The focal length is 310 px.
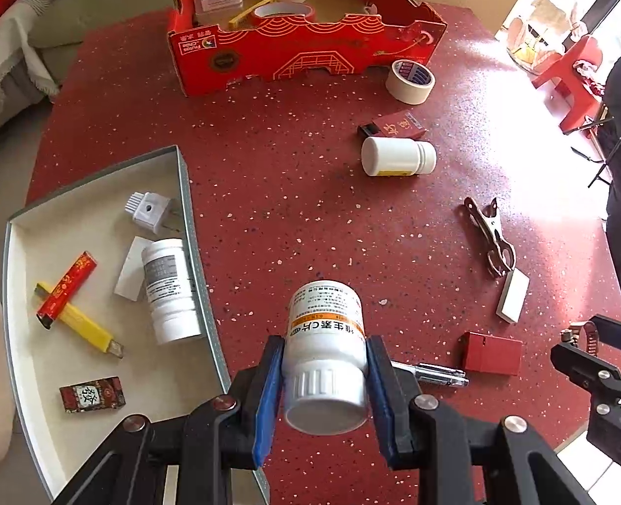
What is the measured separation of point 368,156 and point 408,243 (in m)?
0.09

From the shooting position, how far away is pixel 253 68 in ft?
0.91

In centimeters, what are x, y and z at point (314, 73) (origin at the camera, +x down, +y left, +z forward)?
(-21.2, -0.2, 31.5)

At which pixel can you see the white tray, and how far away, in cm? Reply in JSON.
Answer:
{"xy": [84, 228], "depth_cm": 23.1}

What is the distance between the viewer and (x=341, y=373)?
0.09 meters

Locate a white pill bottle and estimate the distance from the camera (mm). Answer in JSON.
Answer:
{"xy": [324, 322], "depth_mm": 108}

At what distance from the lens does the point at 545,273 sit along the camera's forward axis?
26.8 centimetres

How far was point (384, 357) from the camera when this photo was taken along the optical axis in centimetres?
10.0

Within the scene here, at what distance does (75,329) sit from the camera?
19.5 centimetres

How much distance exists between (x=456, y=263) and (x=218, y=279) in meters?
0.21

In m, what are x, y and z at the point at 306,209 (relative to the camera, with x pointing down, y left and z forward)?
(-0.037, 0.004, 0.261)

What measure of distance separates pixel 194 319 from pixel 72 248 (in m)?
0.16

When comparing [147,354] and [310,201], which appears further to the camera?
[310,201]

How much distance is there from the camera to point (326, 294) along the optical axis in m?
0.12

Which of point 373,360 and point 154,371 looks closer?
point 373,360

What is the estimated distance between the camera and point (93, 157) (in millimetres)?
262

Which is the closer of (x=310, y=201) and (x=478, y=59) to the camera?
(x=310, y=201)

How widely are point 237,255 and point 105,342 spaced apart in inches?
5.23

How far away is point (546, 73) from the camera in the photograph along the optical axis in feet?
3.77
